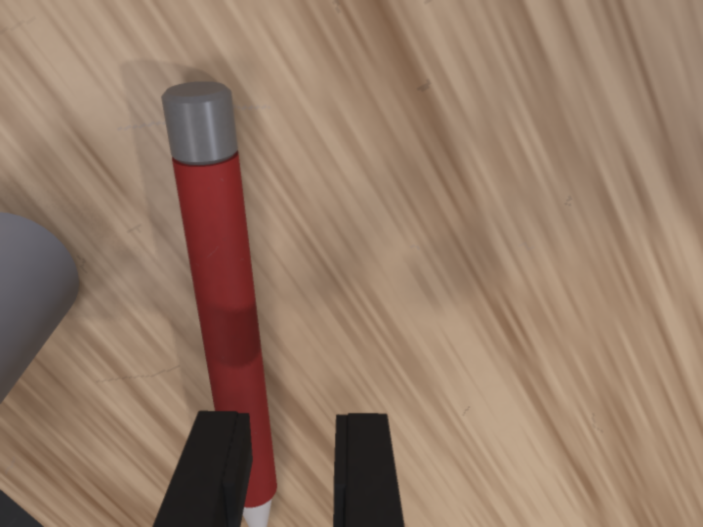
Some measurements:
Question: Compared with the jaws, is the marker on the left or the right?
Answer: Left

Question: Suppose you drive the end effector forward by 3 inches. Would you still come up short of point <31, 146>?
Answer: Nope

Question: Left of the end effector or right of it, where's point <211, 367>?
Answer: Left

